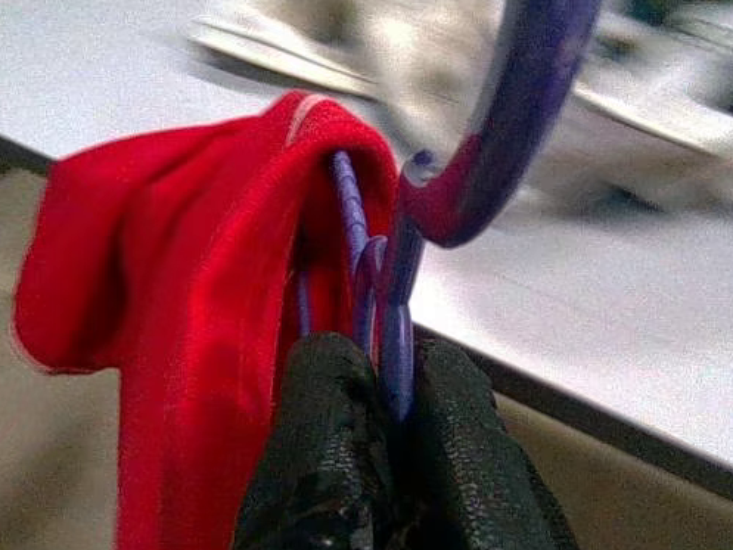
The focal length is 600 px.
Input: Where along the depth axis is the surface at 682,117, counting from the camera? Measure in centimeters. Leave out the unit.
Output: 22.7
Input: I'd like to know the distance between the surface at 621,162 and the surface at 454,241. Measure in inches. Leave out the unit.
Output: 8.2
